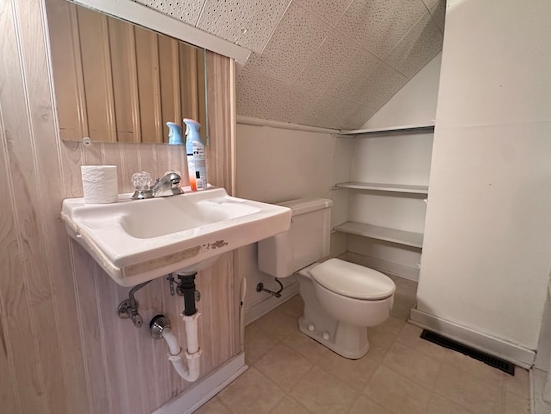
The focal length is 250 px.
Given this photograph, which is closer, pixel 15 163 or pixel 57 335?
pixel 15 163

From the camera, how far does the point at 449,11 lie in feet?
4.45

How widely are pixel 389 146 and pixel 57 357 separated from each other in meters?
2.41

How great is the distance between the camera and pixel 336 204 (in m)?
2.36

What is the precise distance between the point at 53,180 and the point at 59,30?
0.41 m

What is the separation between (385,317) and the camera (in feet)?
4.39

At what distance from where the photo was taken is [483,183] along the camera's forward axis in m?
1.39

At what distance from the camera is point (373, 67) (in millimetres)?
1639

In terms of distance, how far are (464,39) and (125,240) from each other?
5.89ft

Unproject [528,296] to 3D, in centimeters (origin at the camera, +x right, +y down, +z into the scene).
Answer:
(126, 45, 137)

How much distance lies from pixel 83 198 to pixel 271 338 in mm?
1292

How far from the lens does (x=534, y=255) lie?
1.33m

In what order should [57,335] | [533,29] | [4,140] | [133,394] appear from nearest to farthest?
[4,140], [57,335], [133,394], [533,29]

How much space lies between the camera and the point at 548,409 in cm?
116

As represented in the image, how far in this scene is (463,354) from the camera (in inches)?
58.8

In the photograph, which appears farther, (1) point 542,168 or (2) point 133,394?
(1) point 542,168

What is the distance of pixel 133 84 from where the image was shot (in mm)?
812

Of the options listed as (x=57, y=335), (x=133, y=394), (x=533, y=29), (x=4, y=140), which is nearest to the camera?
(x=4, y=140)

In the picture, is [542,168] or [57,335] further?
[542,168]

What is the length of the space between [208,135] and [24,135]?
0.58m

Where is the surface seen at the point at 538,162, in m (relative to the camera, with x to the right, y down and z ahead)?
(1.23, -0.21, 1.27)

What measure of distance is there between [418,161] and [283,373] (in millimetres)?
1812

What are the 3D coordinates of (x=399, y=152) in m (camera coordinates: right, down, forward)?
(1.02, -0.46, 2.17)
